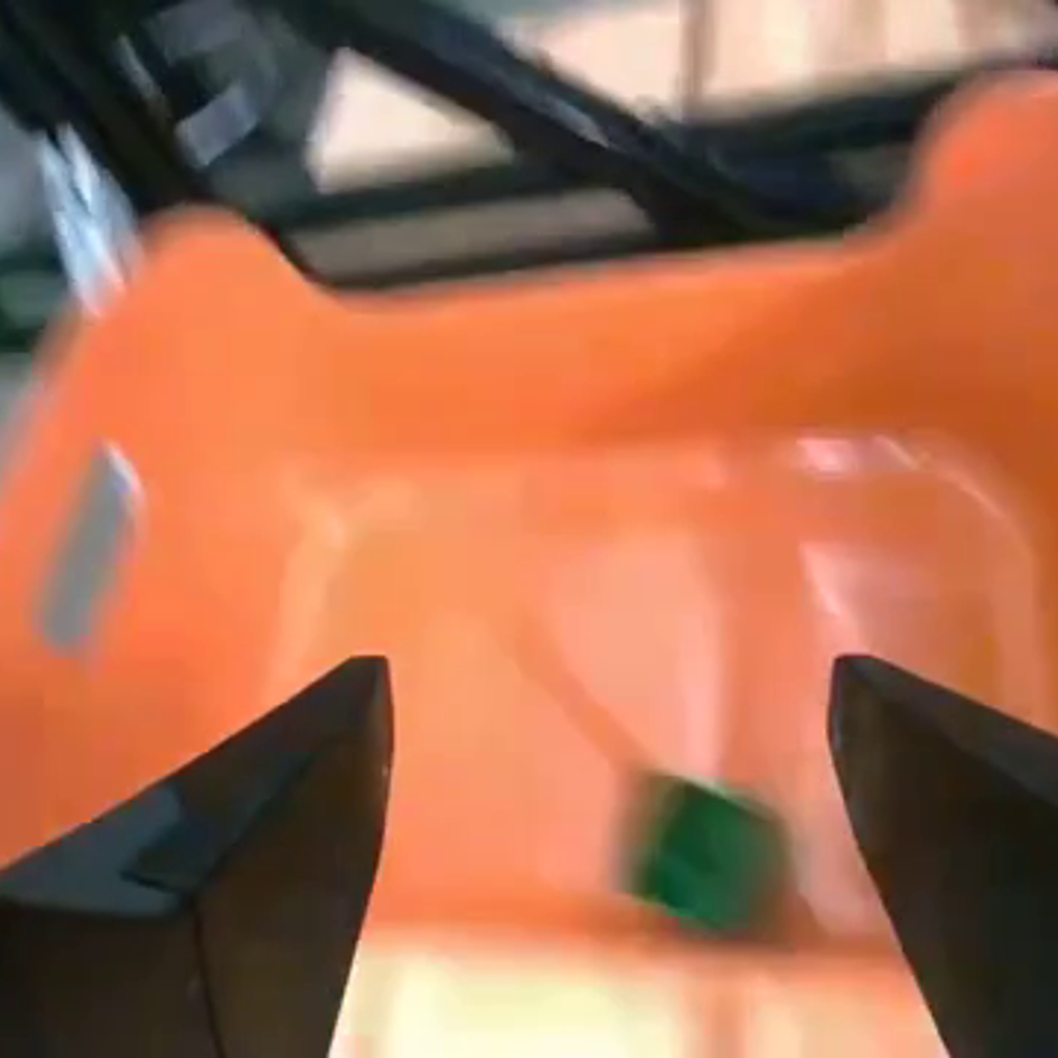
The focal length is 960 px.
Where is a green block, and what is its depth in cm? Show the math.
Position in the image: (706, 856)
Opposite edges: (638, 840), (780, 876)
Size in the image = sqrt((780 - 638)**2 + (876 - 840)**2) = 146 px
Actual size ~ 3.9 cm
Distance = focal length * actual size / size in the image = 960 * 3.9 / 146 = 25.6 cm
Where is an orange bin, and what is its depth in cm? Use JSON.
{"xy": [609, 486], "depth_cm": 32.3}
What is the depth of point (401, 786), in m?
0.299
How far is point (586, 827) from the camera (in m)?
0.275
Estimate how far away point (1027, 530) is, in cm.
27.4
